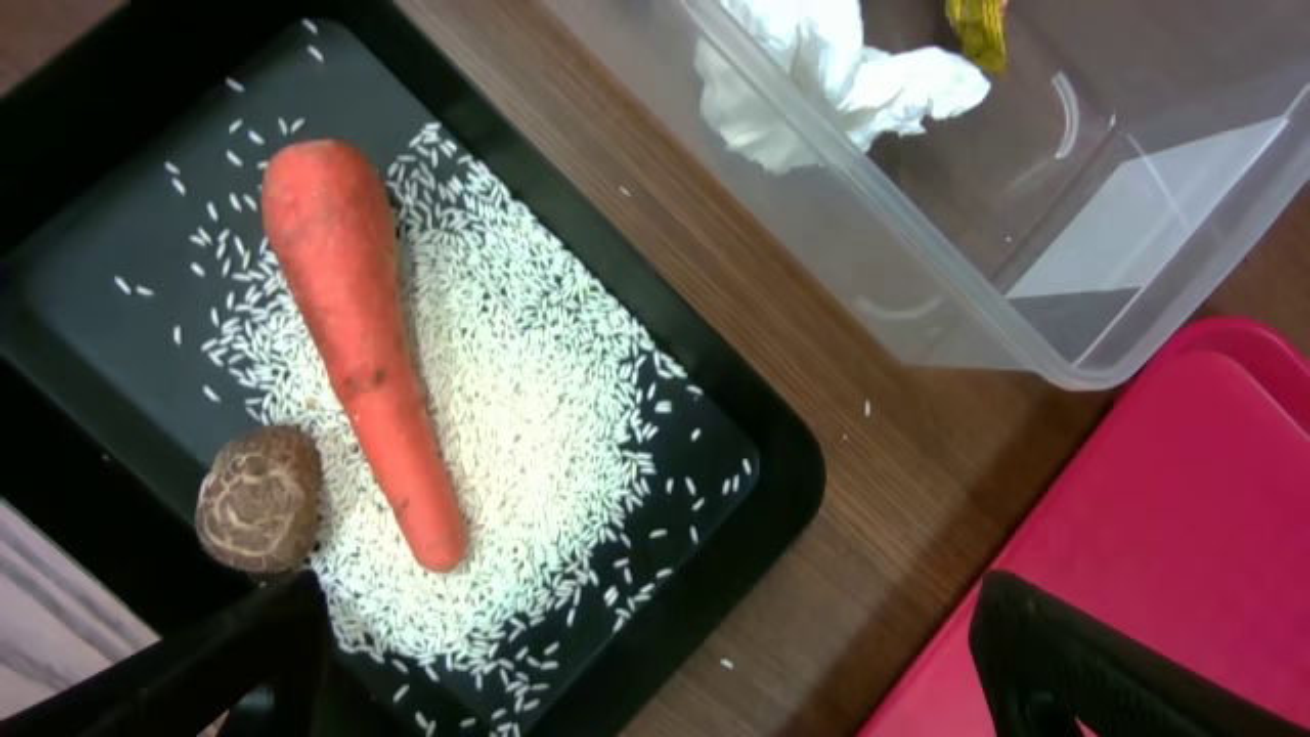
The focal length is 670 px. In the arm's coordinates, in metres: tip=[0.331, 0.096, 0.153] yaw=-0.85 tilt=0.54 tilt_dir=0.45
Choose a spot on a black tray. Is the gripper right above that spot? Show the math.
Black tray: pixel (134, 82)
Where the gripper would land: (584, 484)
Gap right in the picture ≈ -0.154 m
Gap up in the picture ≈ 0.135 m
Picture right, in the arm's axes = (cos(yaw), sin(yaw)) = (cos(-0.85), sin(-0.85)) = (0.660, -0.751)
Picture up, in the arm's axes = (-sin(yaw), cos(yaw)) = (0.751, 0.660)
Move = gap right * picture right + gap up * picture up = -0.154 * (0.660, -0.751) + 0.135 * (0.751, 0.660) = (0.000, 0.205) m
Target = tip + move = (0.331, 0.096) + (0.000, 0.205) = (0.331, 0.301) m
Length of the move = sqrt(0.000^2 + 0.205^2) = 0.205 m
Lined up (within 0.02 m)? 0.205 >= 0.02, so no
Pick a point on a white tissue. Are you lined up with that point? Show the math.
White tissue: pixel (875, 91)
Where the gripper would land: (584, 484)
Gap right in the picture ≈ 0.100 m
Gap up in the picture ≈ 0.145 m
Picture right, in the arm's axes = (cos(yaw), sin(yaw)) = (cos(-0.85), sin(-0.85)) = (0.660, -0.751)
Picture up, in the arm's axes = (-sin(yaw), cos(yaw)) = (0.751, 0.660)
Move = gap right * picture right + gap up * picture up = 0.100 * (0.660, -0.751) + 0.145 * (0.751, 0.660) = (0.175, 0.021) m
Target = tip + move = (0.331, 0.096) + (0.175, 0.021) = (0.506, 0.117) m
Length of the move = sqrt(0.175^2 + 0.021^2) = 0.176 m
Lined up (within 0.02 m)? 0.176 >= 0.02, so no
